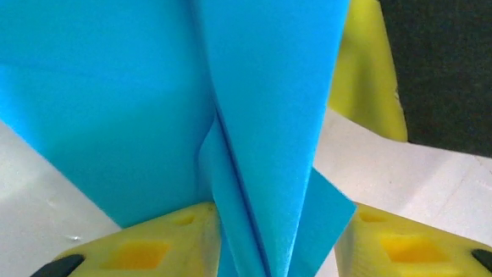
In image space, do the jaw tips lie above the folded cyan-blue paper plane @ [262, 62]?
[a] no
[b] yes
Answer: a
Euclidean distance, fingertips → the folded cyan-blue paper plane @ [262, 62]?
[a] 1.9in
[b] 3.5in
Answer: a
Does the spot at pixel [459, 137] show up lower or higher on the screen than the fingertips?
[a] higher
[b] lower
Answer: a
